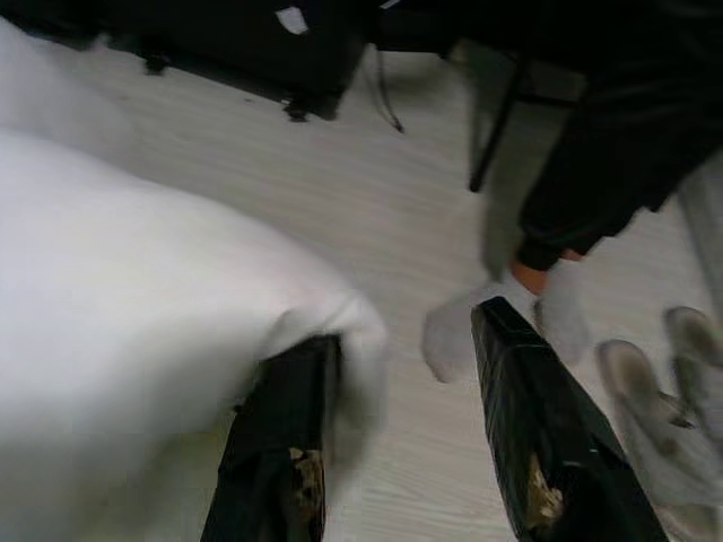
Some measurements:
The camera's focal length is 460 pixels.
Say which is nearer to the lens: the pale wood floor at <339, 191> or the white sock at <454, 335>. the white sock
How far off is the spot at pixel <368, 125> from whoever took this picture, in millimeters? 914 millimeters
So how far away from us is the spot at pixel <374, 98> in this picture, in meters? 0.954 meters
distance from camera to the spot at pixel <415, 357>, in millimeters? 687 millimeters
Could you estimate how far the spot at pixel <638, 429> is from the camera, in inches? 26.1 inches
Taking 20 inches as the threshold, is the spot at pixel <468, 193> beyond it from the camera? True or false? true
